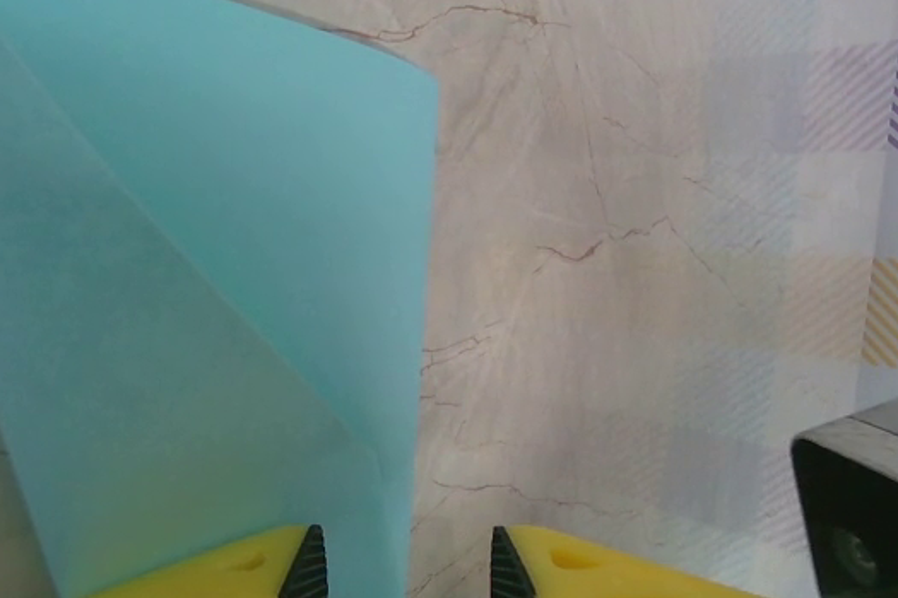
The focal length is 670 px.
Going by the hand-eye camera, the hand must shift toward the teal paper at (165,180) up.
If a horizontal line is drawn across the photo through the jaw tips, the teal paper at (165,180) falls above it.
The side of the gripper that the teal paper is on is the left.
